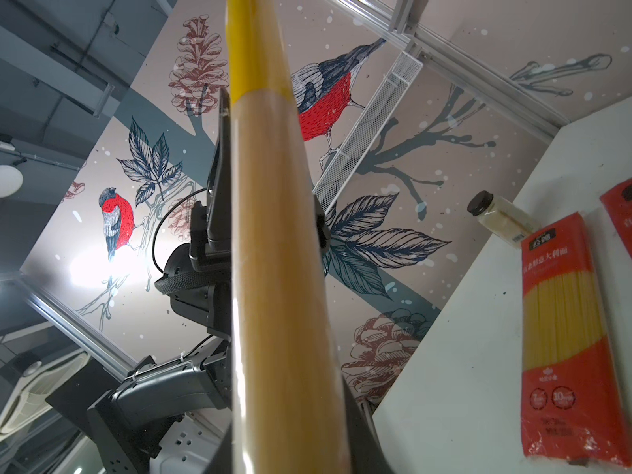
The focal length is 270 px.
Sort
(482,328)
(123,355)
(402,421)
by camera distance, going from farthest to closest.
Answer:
(123,355) > (402,421) > (482,328)

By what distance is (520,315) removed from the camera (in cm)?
40.8

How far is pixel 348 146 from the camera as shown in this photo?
61.9 cm

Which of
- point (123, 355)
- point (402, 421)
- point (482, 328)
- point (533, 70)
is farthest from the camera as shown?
point (123, 355)

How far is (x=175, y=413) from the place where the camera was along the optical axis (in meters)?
0.30

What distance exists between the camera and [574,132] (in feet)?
1.77

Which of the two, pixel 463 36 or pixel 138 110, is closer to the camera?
pixel 463 36

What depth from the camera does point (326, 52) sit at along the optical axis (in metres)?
0.66

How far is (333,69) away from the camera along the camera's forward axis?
2.163ft

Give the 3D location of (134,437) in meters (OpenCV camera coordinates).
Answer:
(-0.230, 0.238, 0.325)

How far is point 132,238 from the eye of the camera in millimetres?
676

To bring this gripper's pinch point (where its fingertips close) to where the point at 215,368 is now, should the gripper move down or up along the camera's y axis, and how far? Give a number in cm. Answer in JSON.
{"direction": "down", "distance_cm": 7.4}

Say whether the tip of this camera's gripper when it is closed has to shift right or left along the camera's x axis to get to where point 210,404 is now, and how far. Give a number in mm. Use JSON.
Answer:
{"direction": "left", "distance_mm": 105}

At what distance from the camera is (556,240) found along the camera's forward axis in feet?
1.27

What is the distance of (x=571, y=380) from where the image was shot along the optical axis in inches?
10.97

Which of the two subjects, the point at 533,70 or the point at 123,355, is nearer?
the point at 533,70

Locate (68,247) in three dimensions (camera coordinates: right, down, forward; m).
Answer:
(-0.672, 0.027, 0.677)

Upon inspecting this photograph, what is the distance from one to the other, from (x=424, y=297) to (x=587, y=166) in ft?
1.20

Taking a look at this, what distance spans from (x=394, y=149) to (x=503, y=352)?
0.45 metres

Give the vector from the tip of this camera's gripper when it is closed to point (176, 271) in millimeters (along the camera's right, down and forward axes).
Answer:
(-129, -17, 157)

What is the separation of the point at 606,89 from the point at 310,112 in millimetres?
563

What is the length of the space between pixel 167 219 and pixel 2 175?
6.600 ft

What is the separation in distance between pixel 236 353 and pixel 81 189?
0.88 m

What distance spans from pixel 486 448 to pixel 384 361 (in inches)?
13.14

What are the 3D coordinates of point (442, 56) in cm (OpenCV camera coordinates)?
(28.8, -39.0, 62.7)

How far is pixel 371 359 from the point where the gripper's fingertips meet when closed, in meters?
0.64
